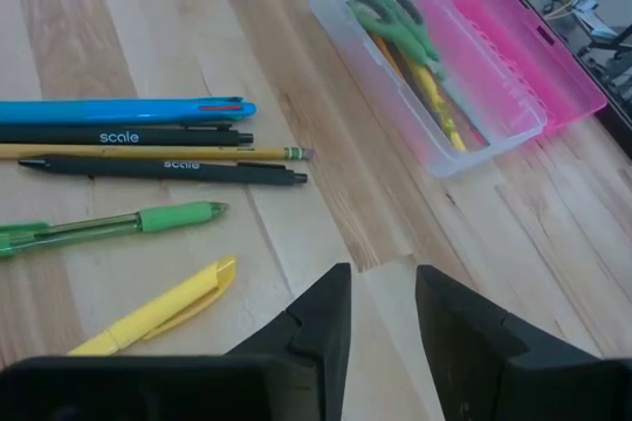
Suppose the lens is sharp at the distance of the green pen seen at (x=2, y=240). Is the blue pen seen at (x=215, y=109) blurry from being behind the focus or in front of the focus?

behind the focus

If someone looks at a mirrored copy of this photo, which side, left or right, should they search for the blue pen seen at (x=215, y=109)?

right

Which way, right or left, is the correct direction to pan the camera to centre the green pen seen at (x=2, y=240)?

left

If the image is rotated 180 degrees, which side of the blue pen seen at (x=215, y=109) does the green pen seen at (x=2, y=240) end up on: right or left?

right

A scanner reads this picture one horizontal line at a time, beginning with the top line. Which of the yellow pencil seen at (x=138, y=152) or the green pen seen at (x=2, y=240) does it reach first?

the yellow pencil

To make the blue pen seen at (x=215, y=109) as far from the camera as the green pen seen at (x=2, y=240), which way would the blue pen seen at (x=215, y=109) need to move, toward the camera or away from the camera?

toward the camera

